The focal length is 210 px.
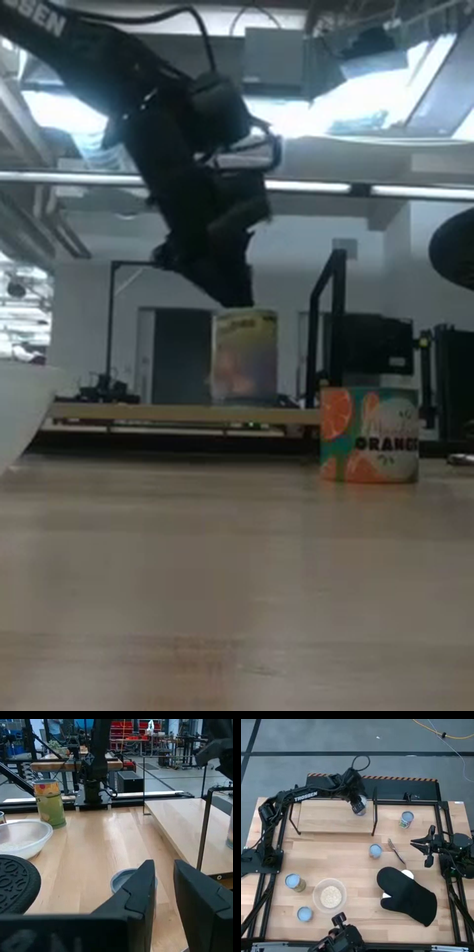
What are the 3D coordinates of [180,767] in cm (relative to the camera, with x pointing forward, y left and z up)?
(422.9, -132.7, 141.8)

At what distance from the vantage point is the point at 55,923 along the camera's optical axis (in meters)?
0.036

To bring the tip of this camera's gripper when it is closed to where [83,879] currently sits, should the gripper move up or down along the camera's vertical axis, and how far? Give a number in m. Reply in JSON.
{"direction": "down", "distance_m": 0.061}

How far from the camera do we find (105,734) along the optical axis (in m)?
0.631

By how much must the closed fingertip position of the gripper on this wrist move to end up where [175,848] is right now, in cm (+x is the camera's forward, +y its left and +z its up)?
(29.4, -9.0, -0.6)

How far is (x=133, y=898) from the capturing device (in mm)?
64

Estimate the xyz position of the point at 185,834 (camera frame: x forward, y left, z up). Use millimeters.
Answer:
(438, -149, 2)

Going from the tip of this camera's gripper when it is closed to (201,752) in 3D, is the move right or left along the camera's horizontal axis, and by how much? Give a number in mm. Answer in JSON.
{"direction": "right", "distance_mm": 107}

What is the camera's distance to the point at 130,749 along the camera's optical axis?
4417 mm

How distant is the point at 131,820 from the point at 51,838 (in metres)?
0.232

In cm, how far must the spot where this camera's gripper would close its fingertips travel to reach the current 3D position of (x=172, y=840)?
32.5

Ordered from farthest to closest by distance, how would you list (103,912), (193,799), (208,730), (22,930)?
(193,799) → (208,730) → (103,912) → (22,930)

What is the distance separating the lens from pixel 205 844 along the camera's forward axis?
0.391 metres

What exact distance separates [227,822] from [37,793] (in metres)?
0.485

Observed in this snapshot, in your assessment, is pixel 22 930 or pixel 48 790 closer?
pixel 22 930

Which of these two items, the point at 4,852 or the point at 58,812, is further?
the point at 58,812

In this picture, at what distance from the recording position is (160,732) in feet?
13.774

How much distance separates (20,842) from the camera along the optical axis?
52.3 cm

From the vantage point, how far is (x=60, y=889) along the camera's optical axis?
373mm

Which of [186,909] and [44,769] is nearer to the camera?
[186,909]

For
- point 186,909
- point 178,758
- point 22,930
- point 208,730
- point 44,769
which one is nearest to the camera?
point 22,930

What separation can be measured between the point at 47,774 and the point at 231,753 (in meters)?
2.057

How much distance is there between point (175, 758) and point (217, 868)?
4.385 metres

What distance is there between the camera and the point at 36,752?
2.292 m

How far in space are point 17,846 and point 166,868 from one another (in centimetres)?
33.5

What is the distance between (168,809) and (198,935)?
540 mm

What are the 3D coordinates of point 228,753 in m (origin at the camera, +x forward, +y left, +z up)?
(0.317, -0.180, 0.132)
